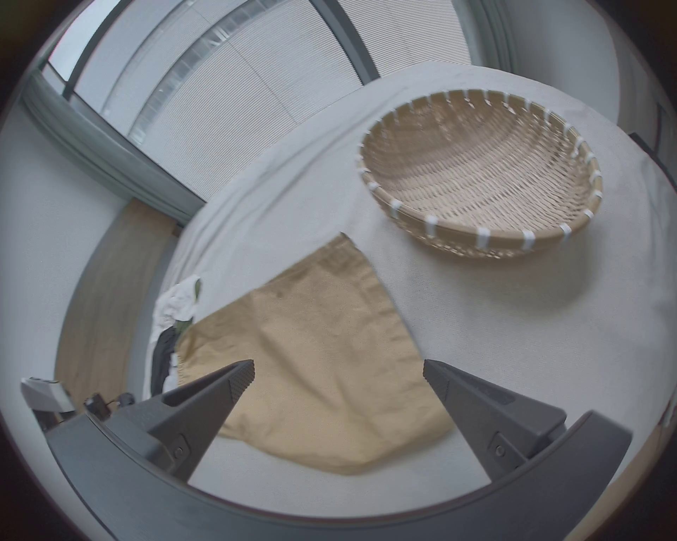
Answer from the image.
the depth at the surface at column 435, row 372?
75 millimetres
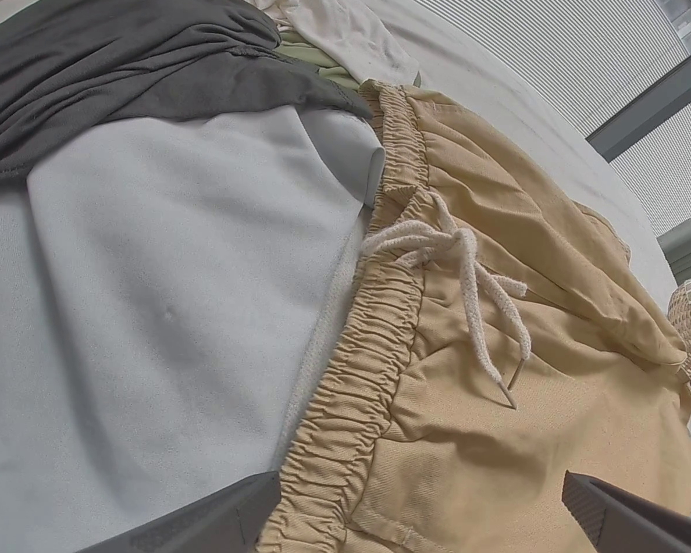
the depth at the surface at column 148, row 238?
101 millimetres
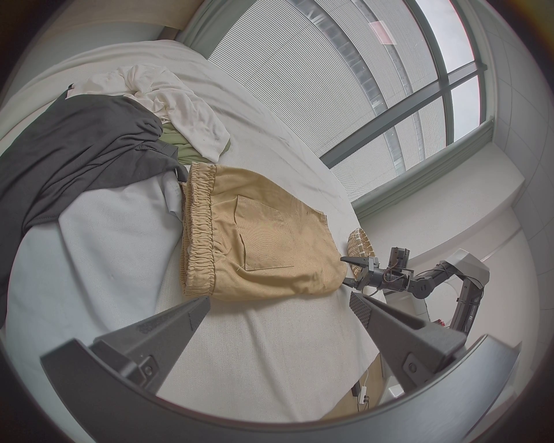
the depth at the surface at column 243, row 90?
685 millimetres
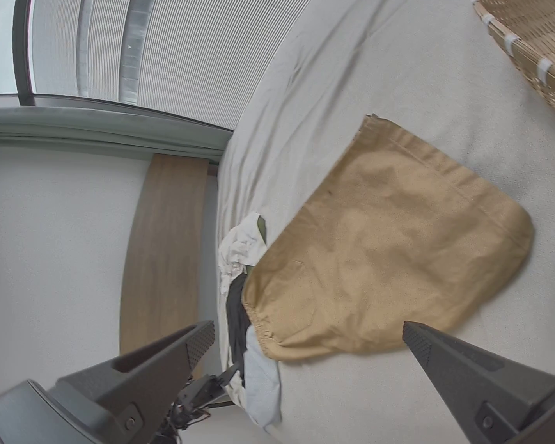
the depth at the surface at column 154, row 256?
991 millimetres
